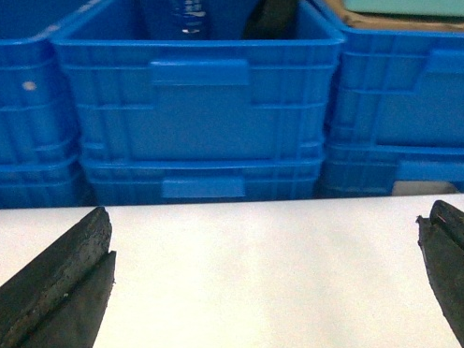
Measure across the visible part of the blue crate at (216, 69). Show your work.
Physical size ≈ 29.3 cm
Opposite edges: (66, 72), (334, 68)
Size in pixels = sqrt((334 - 66)^2 + (72 - 68)^2) = 268 px
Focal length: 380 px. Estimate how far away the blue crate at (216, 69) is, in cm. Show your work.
Depth = focal length * physical size / size in pixels = 380 * 29.3 / 268 = 41.5 cm
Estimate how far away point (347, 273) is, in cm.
39.5
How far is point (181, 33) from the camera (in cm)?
71.5
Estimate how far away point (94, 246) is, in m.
0.091
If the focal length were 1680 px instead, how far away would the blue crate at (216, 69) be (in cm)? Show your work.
Depth = focal length * physical size / size in pixels = 1680 * 29.3 / 268 = 183.7 cm
